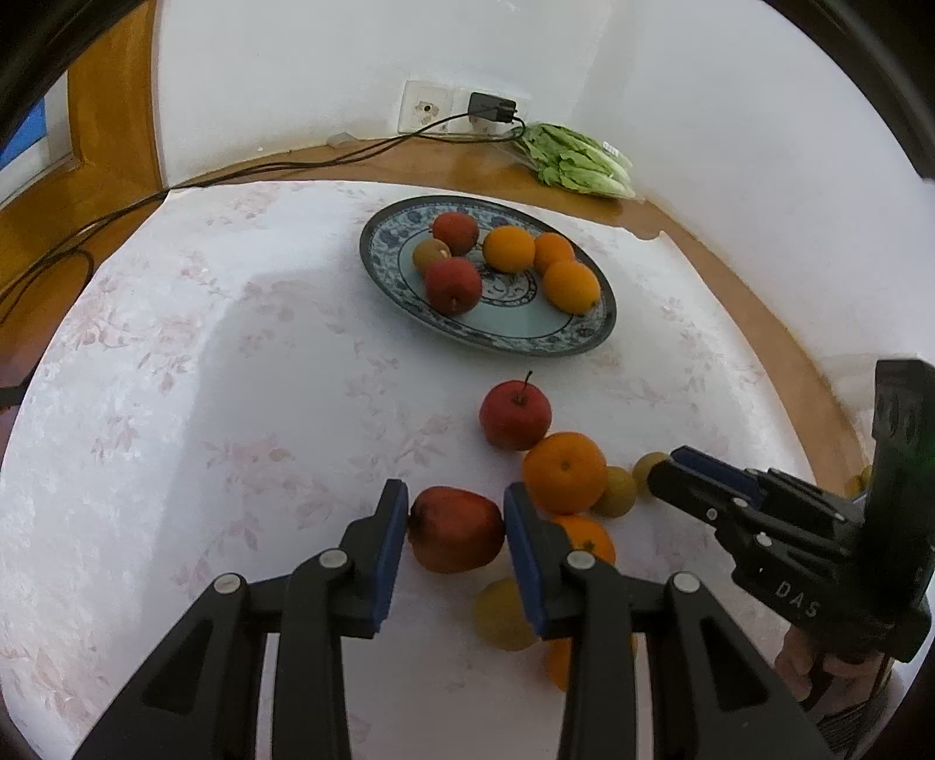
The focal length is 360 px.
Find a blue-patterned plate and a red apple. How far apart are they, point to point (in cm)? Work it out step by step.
Blue-patterned plate: at (514, 317), depth: about 21.1 cm
Red apple: at (514, 410), depth: about 14.5 cm
Gap in the image plane: about 5.5 cm
Depth gap = 21.1 - 14.5 = 6.6 cm
Distance = sqrt(gap in the image plane^2 + depth gap^2) = sqrt(5.5^2 + 6.6^2) = 8.6 cm
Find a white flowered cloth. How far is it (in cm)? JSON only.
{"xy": [228, 399], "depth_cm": 14.3}
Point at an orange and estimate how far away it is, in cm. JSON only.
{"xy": [566, 468], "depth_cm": 13.0}
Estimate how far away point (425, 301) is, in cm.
19.9
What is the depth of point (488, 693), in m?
0.10
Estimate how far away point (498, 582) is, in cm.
11.6
